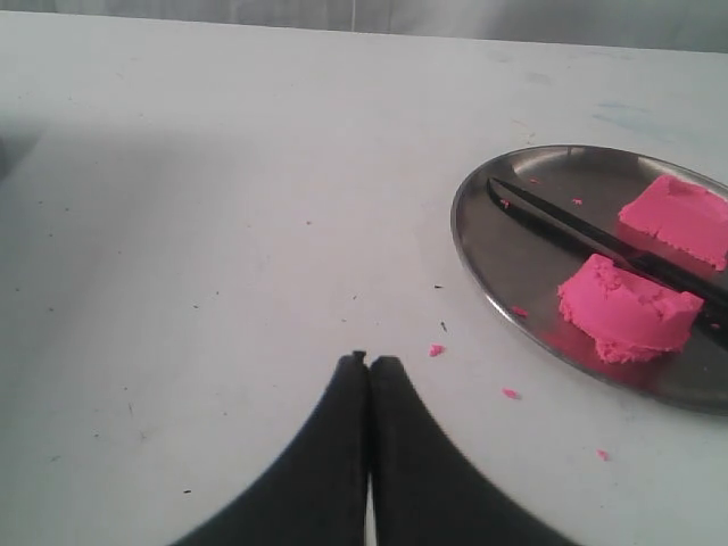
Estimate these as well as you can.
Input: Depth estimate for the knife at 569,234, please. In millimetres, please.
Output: 406 millimetres.
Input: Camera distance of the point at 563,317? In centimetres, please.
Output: 33.7 centimetres.
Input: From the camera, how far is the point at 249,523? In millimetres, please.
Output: 62 millimetres.
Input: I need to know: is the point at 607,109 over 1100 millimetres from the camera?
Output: No.
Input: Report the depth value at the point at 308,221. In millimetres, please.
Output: 388 millimetres.
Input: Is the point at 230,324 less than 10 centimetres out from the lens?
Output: No.
